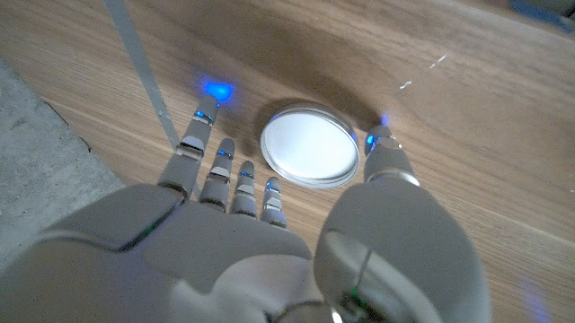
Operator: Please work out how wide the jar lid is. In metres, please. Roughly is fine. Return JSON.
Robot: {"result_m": 0.08}
